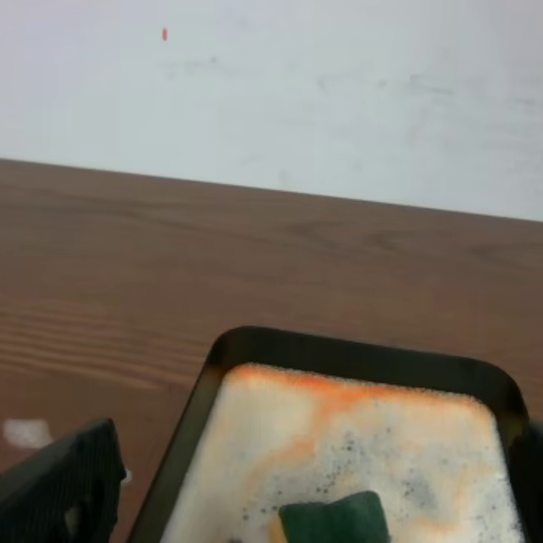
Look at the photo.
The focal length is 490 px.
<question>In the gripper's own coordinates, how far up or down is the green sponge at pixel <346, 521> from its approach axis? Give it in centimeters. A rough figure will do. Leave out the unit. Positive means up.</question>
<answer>-12</answer>
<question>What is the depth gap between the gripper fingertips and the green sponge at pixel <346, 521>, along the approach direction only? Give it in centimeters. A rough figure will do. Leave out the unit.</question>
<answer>8</answer>
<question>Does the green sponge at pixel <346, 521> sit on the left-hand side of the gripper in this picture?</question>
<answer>No</answer>
